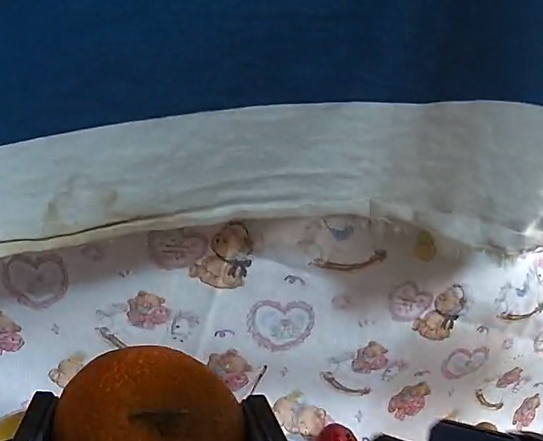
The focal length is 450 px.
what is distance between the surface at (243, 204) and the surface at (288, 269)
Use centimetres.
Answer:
6.8 centimetres
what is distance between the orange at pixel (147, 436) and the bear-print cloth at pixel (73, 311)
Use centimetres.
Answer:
15.0 centimetres
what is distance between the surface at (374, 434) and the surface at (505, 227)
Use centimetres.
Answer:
19.3 centimetres
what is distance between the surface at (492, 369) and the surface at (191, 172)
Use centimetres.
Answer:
24.9 centimetres
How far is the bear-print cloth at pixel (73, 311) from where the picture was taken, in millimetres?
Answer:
214 millimetres
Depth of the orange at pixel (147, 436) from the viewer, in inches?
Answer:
3.4 inches
